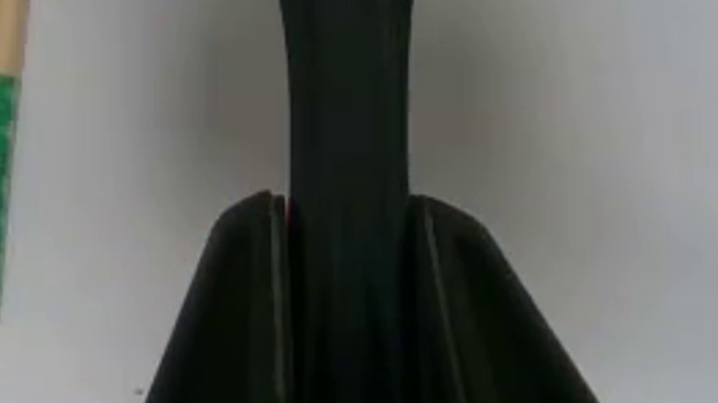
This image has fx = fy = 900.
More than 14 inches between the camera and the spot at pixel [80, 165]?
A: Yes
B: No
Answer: B: No
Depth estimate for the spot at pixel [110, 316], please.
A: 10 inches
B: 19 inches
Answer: A: 10 inches
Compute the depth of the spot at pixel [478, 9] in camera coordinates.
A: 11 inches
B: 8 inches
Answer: A: 11 inches
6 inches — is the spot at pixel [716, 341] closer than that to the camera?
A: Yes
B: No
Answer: B: No
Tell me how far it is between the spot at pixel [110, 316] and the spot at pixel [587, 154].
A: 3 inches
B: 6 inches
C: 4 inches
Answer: B: 6 inches
